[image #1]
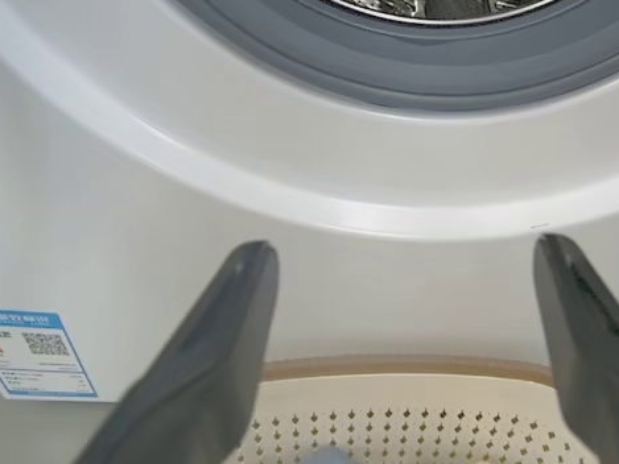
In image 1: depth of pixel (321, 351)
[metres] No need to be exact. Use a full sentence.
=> The camera sees pixel (321, 351) at a depth of 0.45 m.
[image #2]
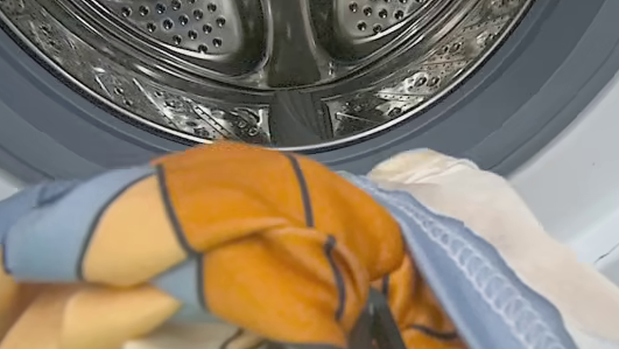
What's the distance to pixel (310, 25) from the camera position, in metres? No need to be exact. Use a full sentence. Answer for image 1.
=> Pixel (310, 25) has a depth from the camera of 0.30 m.
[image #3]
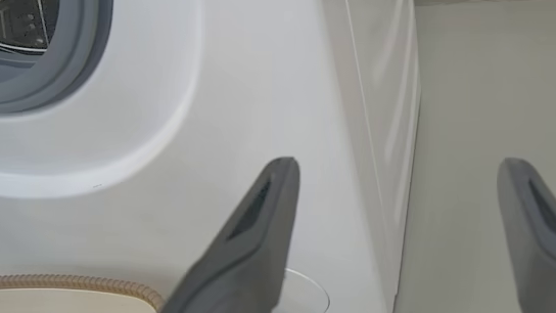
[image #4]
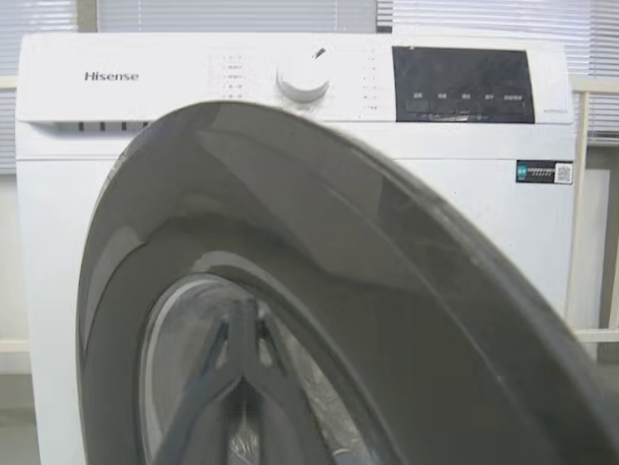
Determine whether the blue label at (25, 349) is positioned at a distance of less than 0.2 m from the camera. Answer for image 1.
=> No
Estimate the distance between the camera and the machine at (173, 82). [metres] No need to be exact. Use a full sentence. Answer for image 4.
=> The image puts the machine at (173, 82) at a depth of 0.43 m.
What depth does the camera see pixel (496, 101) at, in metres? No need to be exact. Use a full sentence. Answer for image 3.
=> Pixel (496, 101) sits 0.70 m from the camera.
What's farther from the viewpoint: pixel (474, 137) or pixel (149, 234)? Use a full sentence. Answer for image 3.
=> Comparing pixel (149, 234) and pixel (474, 137), the more distant object is pixel (474, 137).
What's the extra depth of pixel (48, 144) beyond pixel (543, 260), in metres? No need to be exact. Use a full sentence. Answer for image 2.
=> Pixel (48, 144) sits deeper in the scene than pixel (543, 260), by 0.13 m.
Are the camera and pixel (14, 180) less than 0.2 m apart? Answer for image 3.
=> No
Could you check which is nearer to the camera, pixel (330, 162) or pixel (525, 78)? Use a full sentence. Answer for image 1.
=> Between pixel (330, 162) and pixel (525, 78), the one closer to the camera is pixel (525, 78).
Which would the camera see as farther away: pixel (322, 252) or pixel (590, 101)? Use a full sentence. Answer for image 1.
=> Checking pixel (322, 252) against pixel (590, 101), the farther from the camera turns out to be pixel (322, 252).
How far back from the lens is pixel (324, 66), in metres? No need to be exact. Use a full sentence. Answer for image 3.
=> The camera sees pixel (324, 66) at a depth of 0.29 m.
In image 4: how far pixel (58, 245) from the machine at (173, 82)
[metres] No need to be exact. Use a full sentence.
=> Pixel (58, 245) and the machine at (173, 82) are 0.21 m apart.
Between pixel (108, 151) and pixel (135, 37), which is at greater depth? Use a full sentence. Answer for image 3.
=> Comparing how far pixel (108, 151) and pixel (135, 37) are from the camera, the farther is pixel (108, 151).
